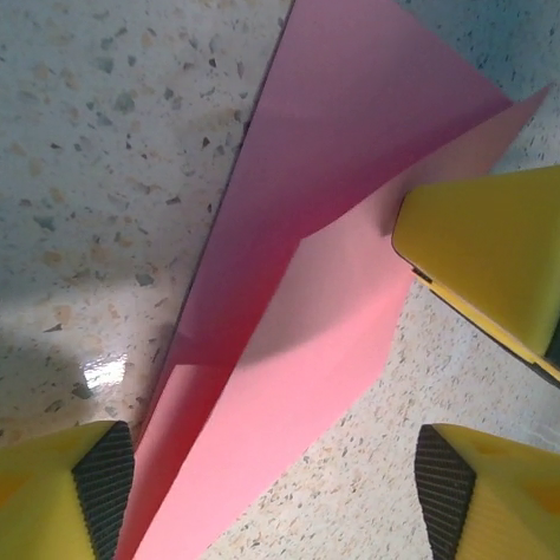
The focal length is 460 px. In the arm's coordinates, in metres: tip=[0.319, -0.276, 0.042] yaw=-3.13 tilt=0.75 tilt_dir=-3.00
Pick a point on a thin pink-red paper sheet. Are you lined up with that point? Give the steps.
Thin pink-red paper sheet: at (373, 111)
Where the gripper would land, going straight down: (195, 383)
Error right in the image ≈ 0.062 m
Error up in the image ≈ 0.061 m
Image right, in the arm's axes = (cos(yaw), sin(yaw)) = (cos(-3.13), sin(-3.13)) = (-1.000, -0.012)
Image up, in the arm's axes = (-sin(yaw), cos(yaw)) = (0.012, -1.000)
Move = error right · image right + error up · image up = 0.062 · (-1.000, -0.012) + 0.061 · (0.012, -1.000) = (-0.061, -0.062) m
New position = tip + move = (0.319, -0.276) + (-0.061, -0.062) = (0.258, -0.338) m
Length of the move = √((-0.061)² + (-0.062)²) = 0.087 m
Lined up (within 0.02 m)? 0.087 ≥ 0.02, so no
